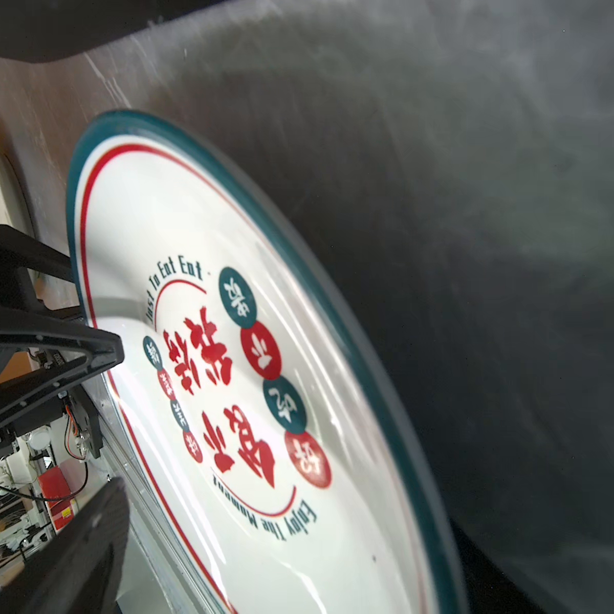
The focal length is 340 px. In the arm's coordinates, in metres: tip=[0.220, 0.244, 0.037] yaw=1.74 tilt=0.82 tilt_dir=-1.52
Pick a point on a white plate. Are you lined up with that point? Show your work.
White plate: pixel (265, 418)
Going straight down, the gripper lands at: (305, 458)
Error right in the image ≈ -0.020 m
Error up in the image ≈ 0.001 m
Image right, in the arm's axes = (cos(yaw), sin(yaw)) = (cos(1.74), sin(1.74)) = (-0.168, 0.986)
Image up, in the arm's axes = (-sin(yaw), cos(yaw)) = (-0.986, -0.168)
Move = error right × image right + error up × image up = -0.020 × (-0.168, 0.986) + 0.001 × (-0.986, -0.168) = (0.002, -0.020) m
Target = tip + move = (0.220, 0.244) + (0.002, -0.020) = (0.222, 0.224) m
Distance to move = √(0.002² + (-0.020)²) = 0.02010 m
Lined up (within 0.02 m)? 0.02010 ≥ 0.02, so no
